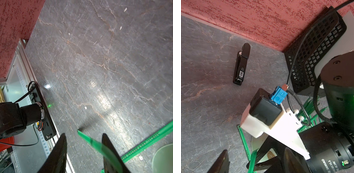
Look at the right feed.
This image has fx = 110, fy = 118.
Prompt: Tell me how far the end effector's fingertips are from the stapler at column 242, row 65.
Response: 31.9 cm

